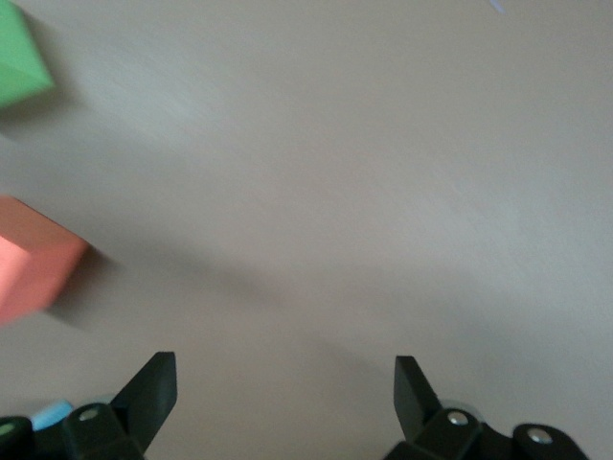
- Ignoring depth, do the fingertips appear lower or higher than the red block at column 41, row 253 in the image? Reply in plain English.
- In the image, the fingertips appear lower than the red block at column 41, row 253.
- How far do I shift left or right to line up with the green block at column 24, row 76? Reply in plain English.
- 17.9 cm left, more or less.
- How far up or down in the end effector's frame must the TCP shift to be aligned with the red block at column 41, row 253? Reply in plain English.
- Move 4.4 cm up.
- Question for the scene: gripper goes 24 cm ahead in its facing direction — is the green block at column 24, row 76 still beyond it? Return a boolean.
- False
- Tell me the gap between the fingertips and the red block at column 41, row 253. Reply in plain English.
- The red block at column 41, row 253 is 18.0 cm away.
